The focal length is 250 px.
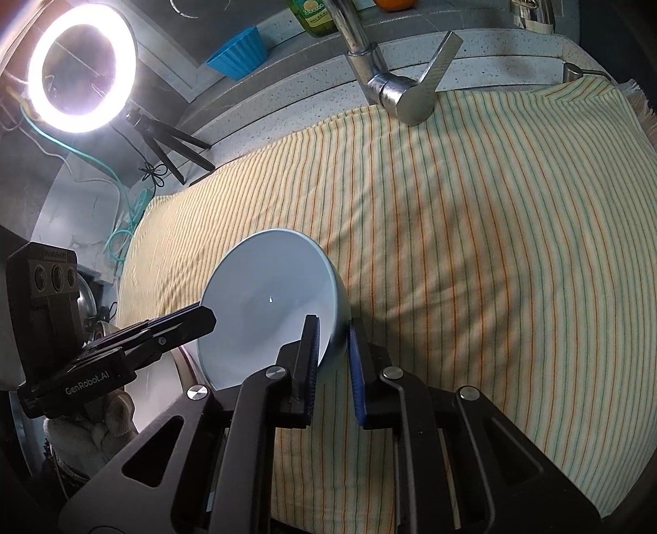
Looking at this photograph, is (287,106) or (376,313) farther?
(287,106)

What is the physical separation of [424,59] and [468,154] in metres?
0.23

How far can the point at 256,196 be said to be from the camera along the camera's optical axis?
0.26m

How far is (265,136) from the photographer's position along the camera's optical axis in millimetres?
371

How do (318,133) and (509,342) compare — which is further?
(318,133)

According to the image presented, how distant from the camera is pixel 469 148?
0.552ft

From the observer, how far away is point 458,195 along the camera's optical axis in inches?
6.45

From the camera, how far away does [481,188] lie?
0.513ft

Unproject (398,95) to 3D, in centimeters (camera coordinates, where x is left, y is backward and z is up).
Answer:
(-5.8, -17.3, 13.8)

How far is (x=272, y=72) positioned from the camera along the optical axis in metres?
0.32

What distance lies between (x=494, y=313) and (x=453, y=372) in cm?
4.4

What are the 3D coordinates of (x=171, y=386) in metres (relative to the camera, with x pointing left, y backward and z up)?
(0.166, -0.205, -0.132)

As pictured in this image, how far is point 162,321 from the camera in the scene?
0.13m

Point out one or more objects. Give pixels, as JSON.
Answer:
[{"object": "ring light", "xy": [82, 66]}]

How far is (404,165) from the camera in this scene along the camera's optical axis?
0.19 m

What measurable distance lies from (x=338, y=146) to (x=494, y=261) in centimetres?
17.7

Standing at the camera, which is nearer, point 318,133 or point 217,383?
point 217,383

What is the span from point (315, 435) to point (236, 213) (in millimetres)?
235
